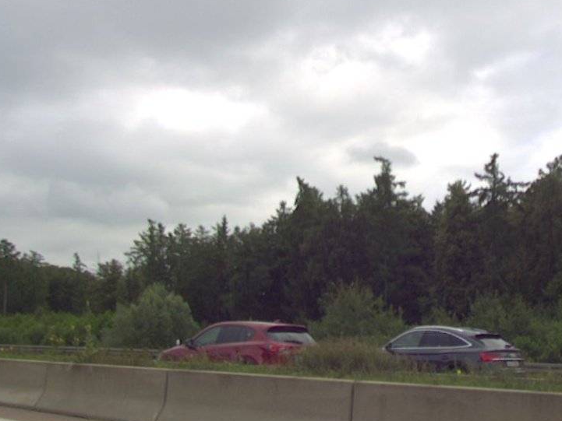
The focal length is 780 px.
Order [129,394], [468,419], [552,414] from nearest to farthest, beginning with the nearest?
[552,414] < [468,419] < [129,394]

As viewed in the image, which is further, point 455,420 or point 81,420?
point 81,420

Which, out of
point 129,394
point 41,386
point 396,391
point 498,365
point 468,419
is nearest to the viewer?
point 468,419

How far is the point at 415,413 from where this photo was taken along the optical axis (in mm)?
7670

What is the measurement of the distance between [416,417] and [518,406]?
48.0 inches

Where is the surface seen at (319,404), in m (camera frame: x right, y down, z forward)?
(0.44, 2.14, 8.67)

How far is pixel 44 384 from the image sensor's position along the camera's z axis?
13379mm

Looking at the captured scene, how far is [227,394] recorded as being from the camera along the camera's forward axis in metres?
9.84

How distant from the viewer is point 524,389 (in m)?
7.48

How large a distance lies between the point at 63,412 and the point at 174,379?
2.77 meters

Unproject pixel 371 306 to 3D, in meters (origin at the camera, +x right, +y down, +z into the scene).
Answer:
(8.55, 8.73, 72.16)

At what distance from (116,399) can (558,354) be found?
8.56 m

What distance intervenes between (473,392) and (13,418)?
817 cm

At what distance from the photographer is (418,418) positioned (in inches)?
300

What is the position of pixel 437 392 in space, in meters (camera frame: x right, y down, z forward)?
(1.56, 1.76, 7.50)

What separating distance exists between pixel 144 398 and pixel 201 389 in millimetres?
1331

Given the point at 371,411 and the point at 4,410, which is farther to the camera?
the point at 4,410

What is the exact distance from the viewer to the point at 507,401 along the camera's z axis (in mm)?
6922

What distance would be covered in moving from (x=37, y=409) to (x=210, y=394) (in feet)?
14.3

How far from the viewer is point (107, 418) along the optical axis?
37.8 ft

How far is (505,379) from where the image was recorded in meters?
7.59

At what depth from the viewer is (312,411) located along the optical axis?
8.71 metres

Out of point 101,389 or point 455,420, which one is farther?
point 101,389
